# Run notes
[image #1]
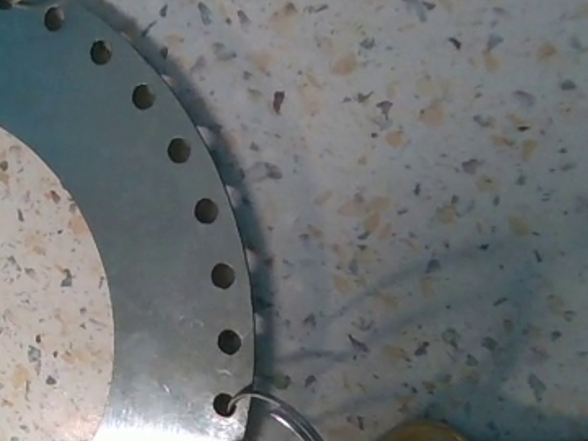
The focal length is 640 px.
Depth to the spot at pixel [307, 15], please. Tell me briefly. About 108 millimetres.
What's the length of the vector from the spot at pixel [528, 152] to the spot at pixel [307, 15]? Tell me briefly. Best guess: 42 millimetres.
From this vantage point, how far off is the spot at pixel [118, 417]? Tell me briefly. Close to 117 millimetres.
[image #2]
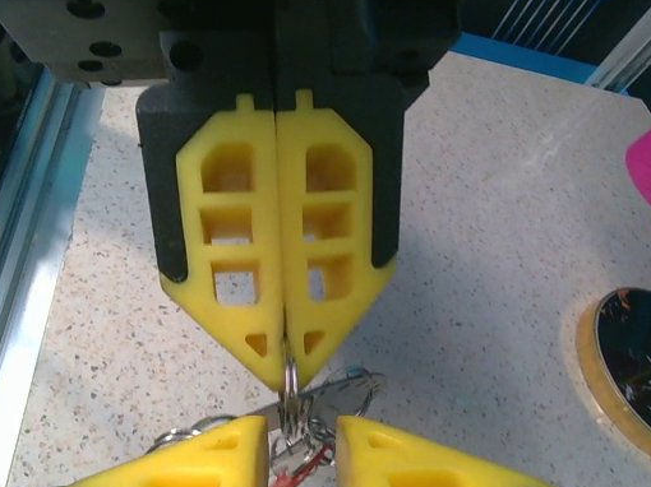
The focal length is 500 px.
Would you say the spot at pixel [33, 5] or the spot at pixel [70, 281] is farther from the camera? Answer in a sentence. The spot at pixel [70, 281] sits farther back.
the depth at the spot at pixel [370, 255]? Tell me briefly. Close to 111 millimetres.
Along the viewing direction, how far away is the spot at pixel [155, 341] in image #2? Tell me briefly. Close to 312 millimetres.
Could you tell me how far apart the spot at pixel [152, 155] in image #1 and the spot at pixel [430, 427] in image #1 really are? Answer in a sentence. That's roughly 67 millimetres.
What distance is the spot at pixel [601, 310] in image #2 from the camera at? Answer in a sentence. I'd estimate 434 millimetres.
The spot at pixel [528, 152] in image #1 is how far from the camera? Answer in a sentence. Its depth is about 101 millimetres.
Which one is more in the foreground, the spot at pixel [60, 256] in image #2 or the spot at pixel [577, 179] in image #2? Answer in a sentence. It's the spot at pixel [60, 256] in image #2.
